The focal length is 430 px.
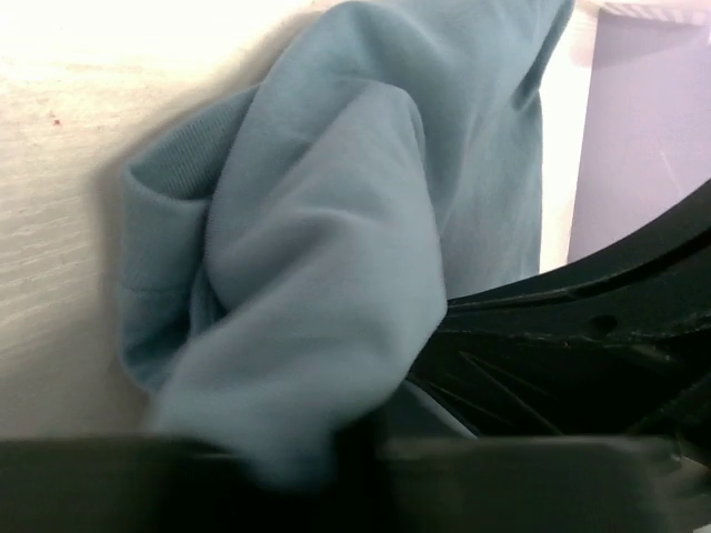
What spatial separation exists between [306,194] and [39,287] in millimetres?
56

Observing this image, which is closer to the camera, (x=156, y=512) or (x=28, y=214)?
(x=156, y=512)

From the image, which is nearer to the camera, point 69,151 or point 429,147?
point 69,151

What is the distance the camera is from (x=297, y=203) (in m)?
0.10

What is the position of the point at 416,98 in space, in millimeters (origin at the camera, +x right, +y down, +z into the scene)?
(18, -59, 148)

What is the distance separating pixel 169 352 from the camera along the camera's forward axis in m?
0.10

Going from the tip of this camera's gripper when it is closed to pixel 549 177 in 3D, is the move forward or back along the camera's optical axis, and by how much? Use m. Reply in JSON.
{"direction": "forward", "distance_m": 0.256}

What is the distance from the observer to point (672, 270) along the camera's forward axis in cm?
11.2

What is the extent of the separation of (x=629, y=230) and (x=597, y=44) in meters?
0.23

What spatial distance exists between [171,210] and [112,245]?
14mm

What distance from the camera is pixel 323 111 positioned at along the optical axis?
4.64 inches

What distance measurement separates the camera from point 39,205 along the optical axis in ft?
0.26

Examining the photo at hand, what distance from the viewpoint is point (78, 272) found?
3.42 inches

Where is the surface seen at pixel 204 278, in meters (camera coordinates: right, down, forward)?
(-0.037, 0.002, 0.103)

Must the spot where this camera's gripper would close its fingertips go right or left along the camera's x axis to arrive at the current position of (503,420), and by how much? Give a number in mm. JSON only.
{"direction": "right", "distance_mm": 56}

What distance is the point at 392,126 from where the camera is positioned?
4.79 inches

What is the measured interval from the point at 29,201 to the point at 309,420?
65 millimetres

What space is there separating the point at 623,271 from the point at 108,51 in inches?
5.42

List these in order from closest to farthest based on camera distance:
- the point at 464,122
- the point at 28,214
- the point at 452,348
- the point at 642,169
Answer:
the point at 28,214 → the point at 452,348 → the point at 464,122 → the point at 642,169

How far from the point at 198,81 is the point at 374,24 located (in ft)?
0.19

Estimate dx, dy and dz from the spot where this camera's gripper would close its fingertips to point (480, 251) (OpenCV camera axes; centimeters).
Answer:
(7.2, -3.5, 8.8)

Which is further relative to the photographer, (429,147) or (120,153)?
(429,147)

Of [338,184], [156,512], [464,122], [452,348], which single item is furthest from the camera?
[464,122]

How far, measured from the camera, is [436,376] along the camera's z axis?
15.2 cm

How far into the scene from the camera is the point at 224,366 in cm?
8.0

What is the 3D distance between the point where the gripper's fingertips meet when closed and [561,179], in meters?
0.38

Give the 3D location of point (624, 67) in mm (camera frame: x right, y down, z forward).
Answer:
(309, -239, 505)
